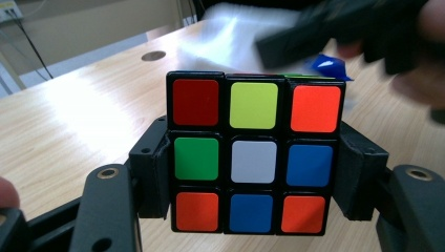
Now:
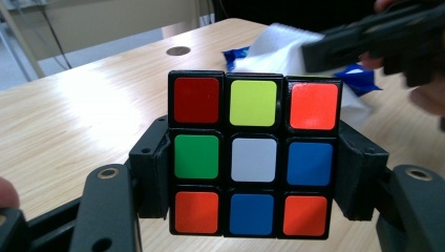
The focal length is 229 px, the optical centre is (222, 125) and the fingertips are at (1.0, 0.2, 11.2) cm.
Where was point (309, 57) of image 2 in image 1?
[263, 54]
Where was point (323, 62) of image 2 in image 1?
[283, 57]
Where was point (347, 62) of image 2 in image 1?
[309, 54]
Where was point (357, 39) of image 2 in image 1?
[317, 29]
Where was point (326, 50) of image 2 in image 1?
[285, 44]
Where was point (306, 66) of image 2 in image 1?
[264, 63]
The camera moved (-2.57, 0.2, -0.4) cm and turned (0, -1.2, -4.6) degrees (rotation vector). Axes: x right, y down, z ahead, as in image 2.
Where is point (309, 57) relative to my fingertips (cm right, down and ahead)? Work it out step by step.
Match in image 1: (263, 54)
Lens distortion: small
With the camera's turn undone = (263, 54) rotated by (0, 1.2, 4.6) degrees = (274, 57)
Parallax in x = 274 - 309 = -35 px
Pixels from centre = 274 - 222 = 52 px
Depth = (focal length × move right - pixels from centre × move ahead) / parallax = (229 × (-2.57) - 52 × (-0.4)) / (-35) = (-588.53 - (-20.8)) / (-35) = -567.73 / (-35) = 16.2 cm
Right of the camera = (x - centre x) × depth / focal length = (309 - 222) × 16.2 / 229 = 6.2 cm
Down from the camera = (y - centre y) × depth / focal length = (57 - 125) × 16.2 / 229 = -4.8 cm
From the fingertips = (right, down, depth) - fingertips = (6.2, -4.8, 16.2) - (1.0, 0.2, 11.2) = (5.2, -5.0, 5.0) cm
Between the fingers? no
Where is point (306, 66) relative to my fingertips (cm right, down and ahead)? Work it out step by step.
Match in image 1: (264, 63)
Lens distortion: small
With the camera's turn undone = (264, 63) rotated by (0, 1.2, 4.6) degrees = (274, 67)
Parallax in x = 274 - 306 = -32 px
Pixels from centre = 274 - 222 = 52 px
Depth = (focal length × move right - pixels from centre × move ahead) / parallax = (229 × (-2.57) - 52 × (-0.4)) / (-32) = (-588.53 - (-20.8)) / (-32) = -567.73 / (-32) = 17.7 cm
Right of the camera = (x - centre x) × depth / focal length = (306 - 222) × 17.7 / 229 = 6.5 cm
Down from the camera = (y - centre y) × depth / focal length = (66 - 125) × 17.7 / 229 = -4.6 cm
From the fingertips = (right, down, depth) - fingertips = (6.5, -4.6, 17.7) - (1.0, 0.2, 11.2) = (5.5, -4.8, 6.5) cm
Between the fingers? no
